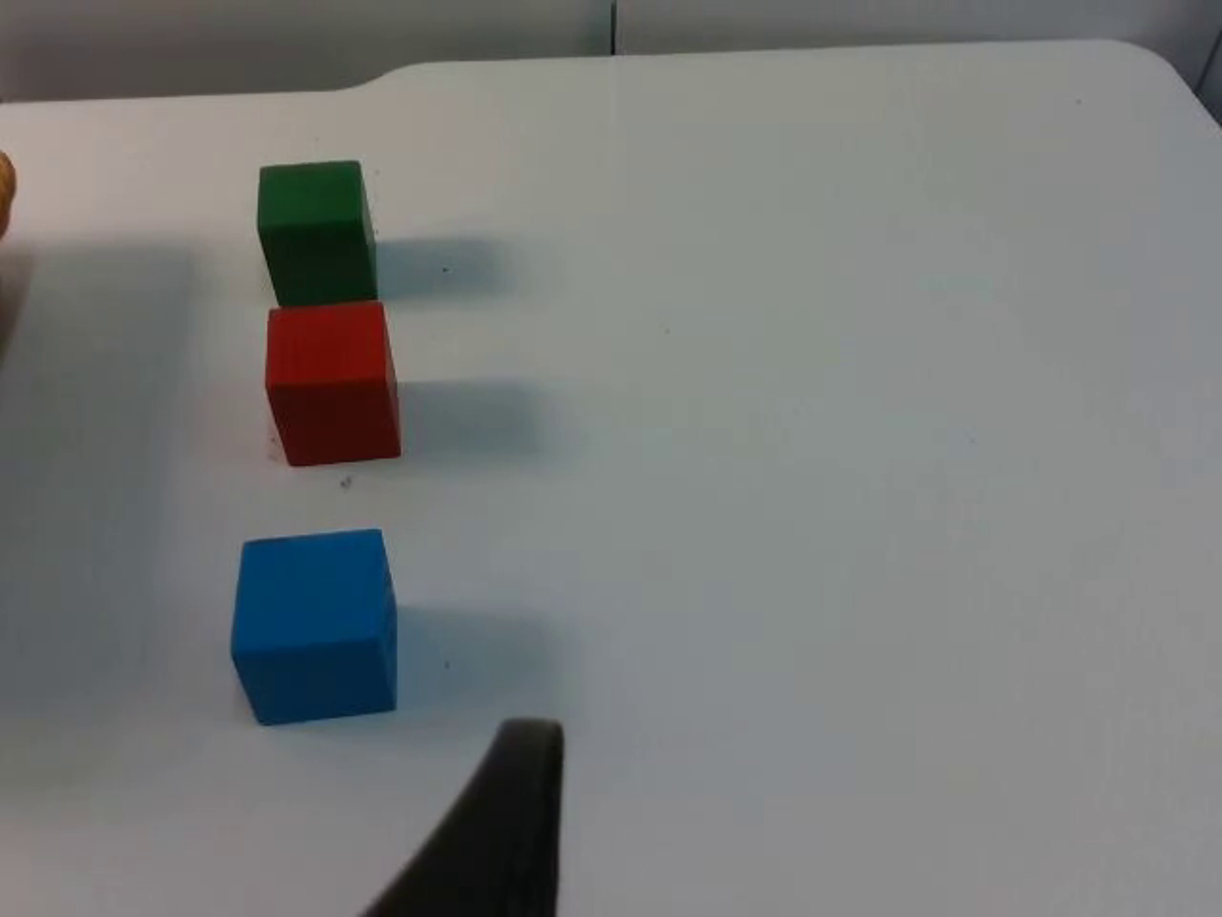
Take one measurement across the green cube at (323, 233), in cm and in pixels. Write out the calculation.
True size ≈ 5.1 cm
Endpoints: (260, 237), (371, 230)
Size in the image = √((371 - 260)² + (237 - 230)²) = 111 px
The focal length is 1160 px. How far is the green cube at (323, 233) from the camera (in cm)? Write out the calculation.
Depth = focal length · true size / size in the image = 1160 · 5.1 / 111 = 53.3 cm
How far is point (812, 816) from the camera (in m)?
0.409
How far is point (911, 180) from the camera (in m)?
0.669
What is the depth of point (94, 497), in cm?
50.4
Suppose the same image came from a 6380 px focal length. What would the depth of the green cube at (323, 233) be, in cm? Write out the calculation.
Depth = focal length · true size / size in the image = 6380 · 5.1 / 111 = 293.1 cm
